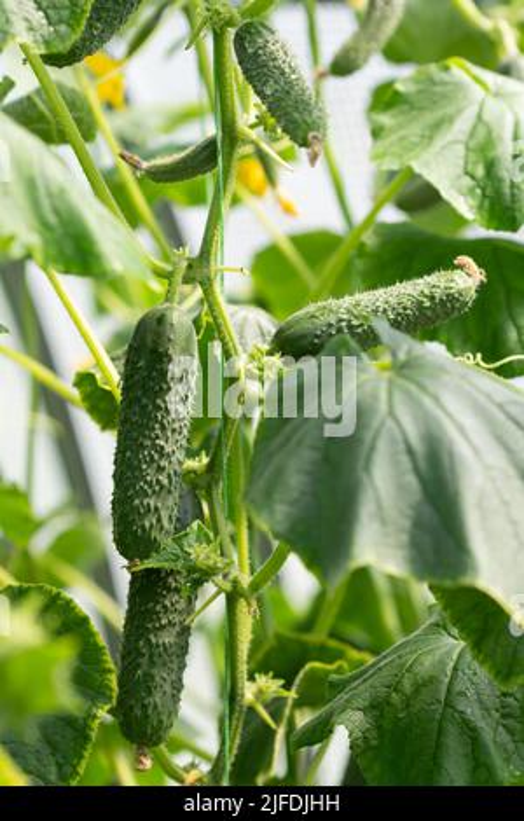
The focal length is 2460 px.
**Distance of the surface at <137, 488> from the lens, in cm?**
104.0 centimeters

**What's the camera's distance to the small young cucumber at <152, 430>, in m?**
1.045 meters

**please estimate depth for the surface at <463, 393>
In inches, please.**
39.6 inches

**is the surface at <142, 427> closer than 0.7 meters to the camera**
no

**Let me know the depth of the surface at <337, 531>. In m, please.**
0.943 meters

